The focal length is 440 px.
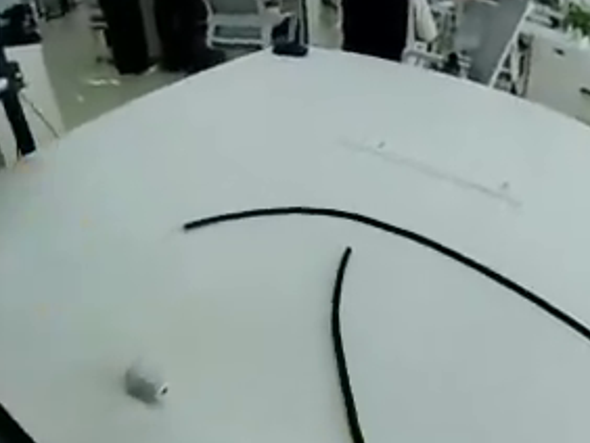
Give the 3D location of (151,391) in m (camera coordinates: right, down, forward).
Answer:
(-0.105, 0.128, 0.301)

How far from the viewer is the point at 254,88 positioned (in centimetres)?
91.3

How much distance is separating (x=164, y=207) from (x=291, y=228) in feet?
0.515

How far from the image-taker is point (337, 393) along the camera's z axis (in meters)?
0.311

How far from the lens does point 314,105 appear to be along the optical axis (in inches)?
32.12

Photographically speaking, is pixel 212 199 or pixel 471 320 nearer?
pixel 471 320

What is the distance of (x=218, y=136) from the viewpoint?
2.260 feet

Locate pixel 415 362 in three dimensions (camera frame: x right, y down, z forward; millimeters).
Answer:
(102, 108, 339)

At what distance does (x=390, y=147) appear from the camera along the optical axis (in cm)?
67.4

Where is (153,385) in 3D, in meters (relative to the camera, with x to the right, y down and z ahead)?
(-0.104, 0.124, 0.304)

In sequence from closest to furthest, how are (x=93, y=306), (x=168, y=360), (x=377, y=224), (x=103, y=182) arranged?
1. (x=168, y=360)
2. (x=93, y=306)
3. (x=377, y=224)
4. (x=103, y=182)

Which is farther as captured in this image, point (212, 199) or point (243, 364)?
point (212, 199)

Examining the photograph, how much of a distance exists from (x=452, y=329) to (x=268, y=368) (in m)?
0.171

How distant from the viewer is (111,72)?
12.242 ft

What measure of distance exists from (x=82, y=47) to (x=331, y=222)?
15.042 ft

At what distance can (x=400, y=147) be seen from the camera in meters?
0.677

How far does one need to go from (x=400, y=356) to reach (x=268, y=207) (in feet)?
0.793

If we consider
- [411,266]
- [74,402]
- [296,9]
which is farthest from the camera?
[296,9]

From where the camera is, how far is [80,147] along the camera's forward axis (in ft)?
2.250

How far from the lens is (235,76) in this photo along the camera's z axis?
0.998 meters

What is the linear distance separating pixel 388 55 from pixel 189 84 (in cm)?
157.5

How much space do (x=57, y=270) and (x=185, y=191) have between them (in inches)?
7.64

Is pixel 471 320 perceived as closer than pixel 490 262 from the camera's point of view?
Yes
